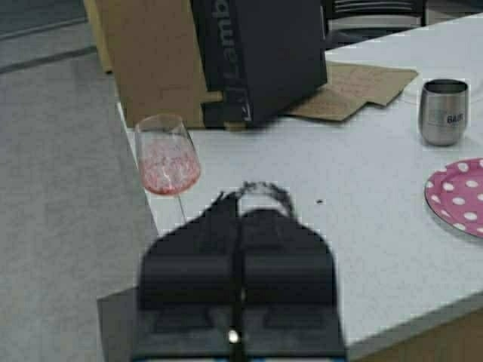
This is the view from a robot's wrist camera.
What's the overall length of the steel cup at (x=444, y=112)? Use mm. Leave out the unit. 123
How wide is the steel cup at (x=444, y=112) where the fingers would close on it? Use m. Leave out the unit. 0.08
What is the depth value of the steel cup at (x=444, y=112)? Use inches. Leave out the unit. 32
